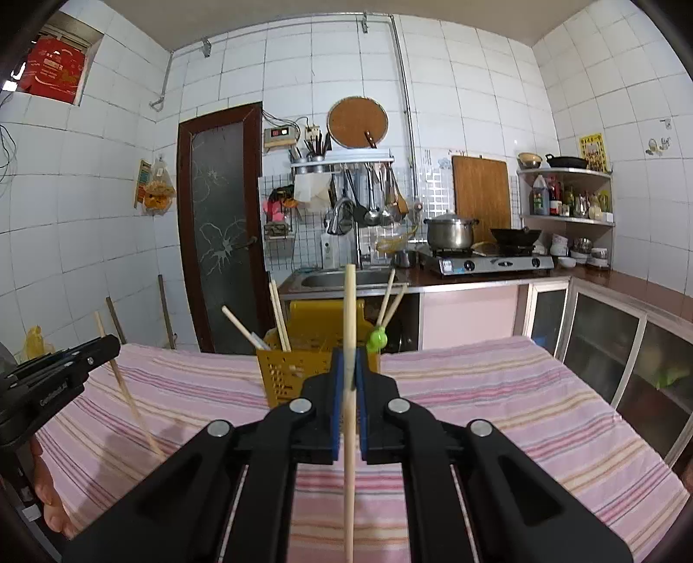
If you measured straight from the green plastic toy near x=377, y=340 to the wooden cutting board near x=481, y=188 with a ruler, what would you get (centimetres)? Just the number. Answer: 163.7
